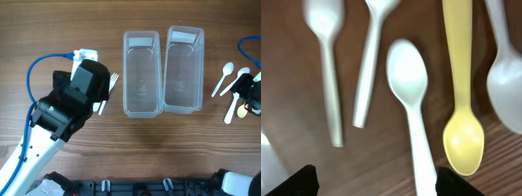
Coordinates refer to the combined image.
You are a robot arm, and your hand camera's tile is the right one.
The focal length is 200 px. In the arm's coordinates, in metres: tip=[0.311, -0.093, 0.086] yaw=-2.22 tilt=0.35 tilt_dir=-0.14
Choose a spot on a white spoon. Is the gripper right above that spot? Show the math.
White spoon: at (412, 108)
Where the gripper would land: (394, 126)
Gap right in the image: about 0.017 m
Gap up in the image: about 0.018 m
Image right, in the arm's axes = (cos(yaw), sin(yaw)) = (cos(-2.22), sin(-2.22)) = (-0.605, -0.797)
Image up, in the arm's axes = (-sin(yaw), cos(yaw)) = (0.797, -0.605)
Move = gap right * image right + gap up * image up = 0.017 * (-0.605, -0.797) + 0.018 * (0.797, -0.605) = (0.004, -0.024) m
Target = tip + move = (0.311, -0.093) + (0.004, -0.024) = (0.315, -0.117) m
Distance to move = sqrt(0.004^2 + (-0.024)^2) = 0.024 m
Lined up (within 0.02 m)? 0.024 >= 0.02, so no
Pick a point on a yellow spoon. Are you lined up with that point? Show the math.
Yellow spoon: at (462, 83)
Where the gripper would land: (394, 126)
Gap right in the image: about 0.056 m
Gap up in the image: about 0.041 m
Image right, in the arm's axes = (cos(yaw), sin(yaw)) = (cos(-2.22), sin(-2.22)) = (-0.605, -0.797)
Image up, in the arm's axes = (-sin(yaw), cos(yaw)) = (0.797, -0.605)
Move = gap right * image right + gap up * image up = 0.056 * (-0.605, -0.797) + 0.041 * (0.797, -0.605) = (-0.001, -0.069) m
Target = tip + move = (0.311, -0.093) + (-0.001, -0.069) = (0.310, -0.162) m
Distance to move = sqrt((-0.001)^2 + (-0.069)^2) = 0.069 m
Lined up (within 0.02 m)? 0.069 >= 0.02, so no
